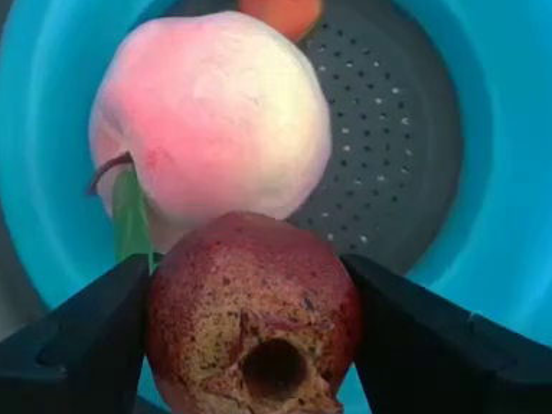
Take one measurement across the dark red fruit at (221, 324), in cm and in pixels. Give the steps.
True size ≈ 4.0 cm
Edge pixels: (148, 305), (353, 358)
Size in pixels = √((353 - 148)² + (358 - 305)²) = 212 px
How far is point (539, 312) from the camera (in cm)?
13.3
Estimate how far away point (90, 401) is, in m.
0.065
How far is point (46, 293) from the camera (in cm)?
13.0
